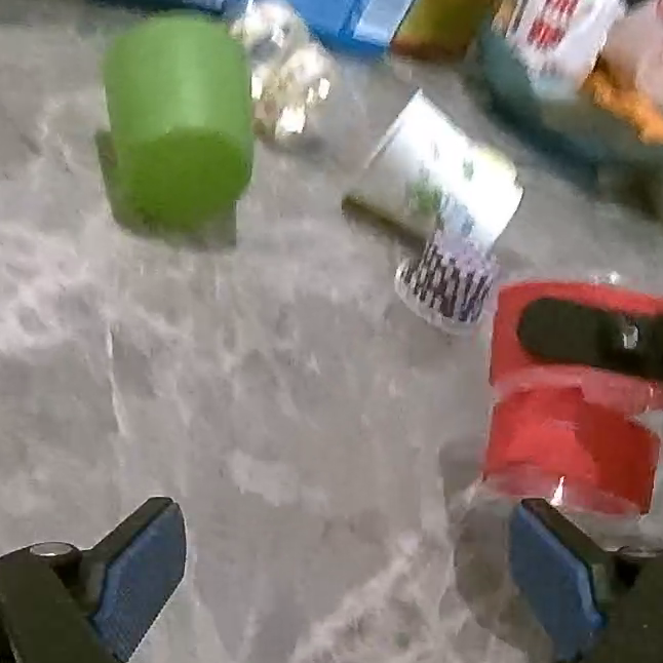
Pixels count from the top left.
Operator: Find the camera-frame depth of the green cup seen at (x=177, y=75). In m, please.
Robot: 0.308
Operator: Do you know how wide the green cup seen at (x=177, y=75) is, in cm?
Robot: 6.1
